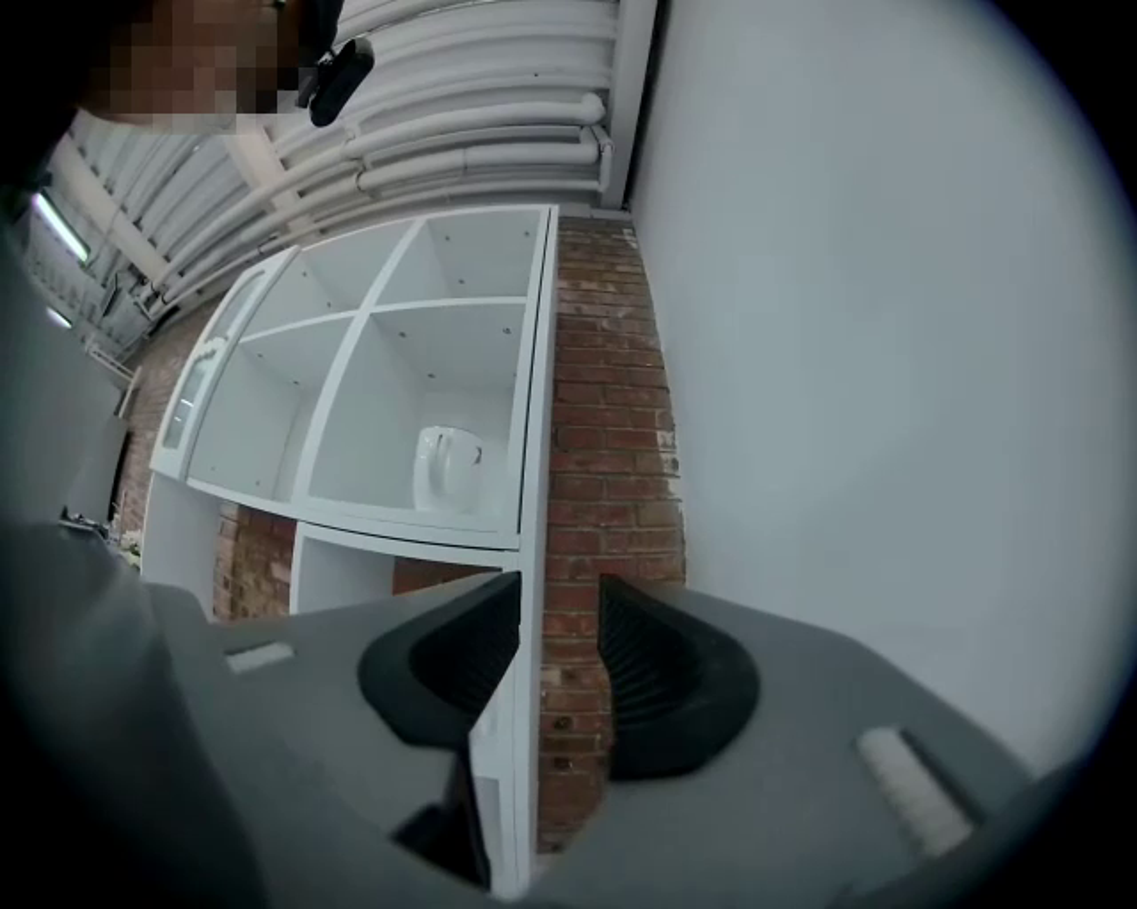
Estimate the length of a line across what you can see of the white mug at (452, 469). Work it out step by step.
Physical size ≈ 7.2 cm
Edges: (414, 467), (480, 472)
Size in pixels = √((480 − 414)² + (472 − 467)²) = 66 px
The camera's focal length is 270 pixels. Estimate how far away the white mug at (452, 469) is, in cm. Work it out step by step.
Depth = focal length × physical size / size in pixels = 270 × 7.2 / 66 = 29.5 cm
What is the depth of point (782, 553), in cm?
28.3
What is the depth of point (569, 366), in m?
0.716
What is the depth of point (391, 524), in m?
0.249
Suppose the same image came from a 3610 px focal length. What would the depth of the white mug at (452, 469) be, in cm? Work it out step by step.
Depth = focal length × physical size / size in pixels = 3610 × 7.2 / 66 = 393.8 cm
